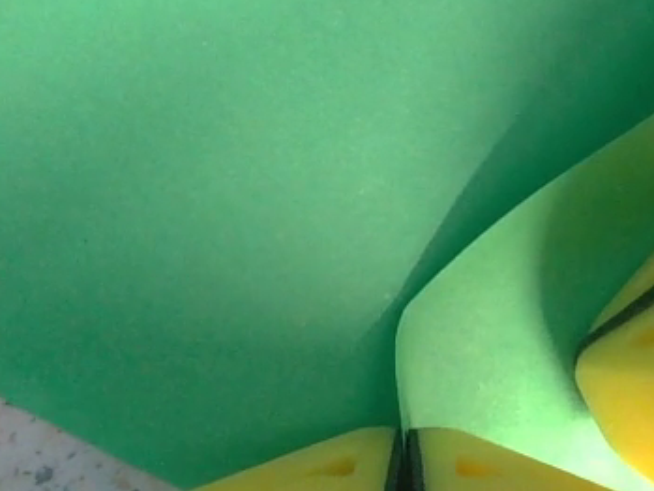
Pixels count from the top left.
Prompt: How far off is point (117, 85) from whoever took this picture? Measure in inches.
Response: Roughly 3 in

Prompt: How far does the camera sit from point (345, 306)? Measure in inches.
Response: Roughly 4 in

Prompt: Give the depth of point (208, 433) relative to the camera. Measure in inches.
Response: Roughly 4 in

Prompt: Report the depth value at point (100, 263). Measure in inches.
Response: Roughly 3 in

Prompt: If you stretched a string from point (345, 306) straight to point (100, 263), how long would it be? Measure in inches.
Response: Roughly 1 in

Prompt: Give me the range from the camera to point (405, 29). Measure in inches.
Response: Roughly 3 in

Prompt: Give me the range from the camera to point (623, 263). Measure in inches.
Response: Roughly 4 in

